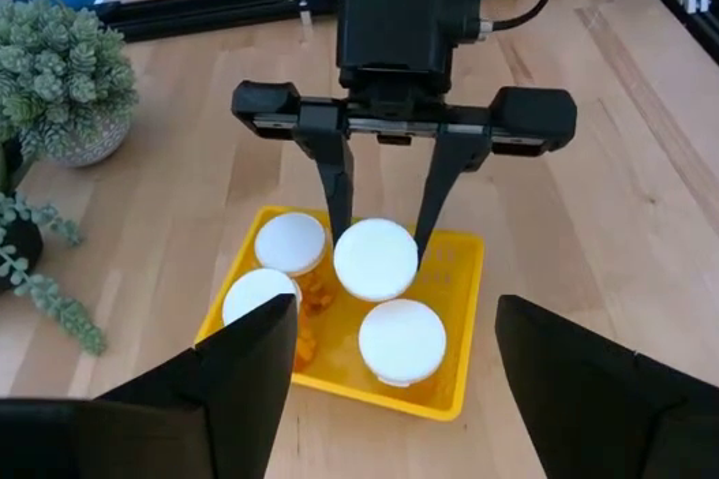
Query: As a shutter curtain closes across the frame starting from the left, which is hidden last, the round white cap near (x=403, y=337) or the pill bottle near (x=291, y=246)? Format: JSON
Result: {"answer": "the round white cap"}
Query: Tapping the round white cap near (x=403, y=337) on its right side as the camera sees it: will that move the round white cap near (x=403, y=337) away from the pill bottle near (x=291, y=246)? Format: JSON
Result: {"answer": "no"}
